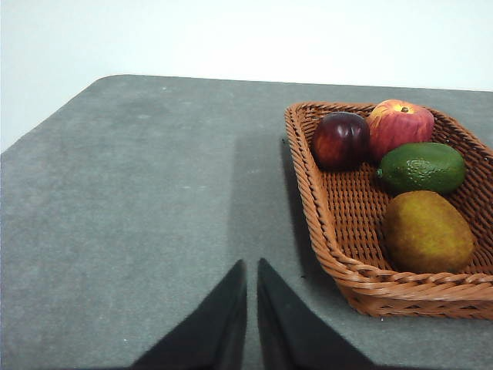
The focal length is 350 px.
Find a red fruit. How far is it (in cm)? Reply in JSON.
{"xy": [341, 135], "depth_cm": 36.5}
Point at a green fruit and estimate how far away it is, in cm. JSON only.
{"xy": [417, 166], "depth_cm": 32.8}
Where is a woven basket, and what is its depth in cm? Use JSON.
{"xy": [344, 203], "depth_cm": 34.4}
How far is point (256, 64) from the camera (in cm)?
69.1
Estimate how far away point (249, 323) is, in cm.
23.8
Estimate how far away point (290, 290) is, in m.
0.098
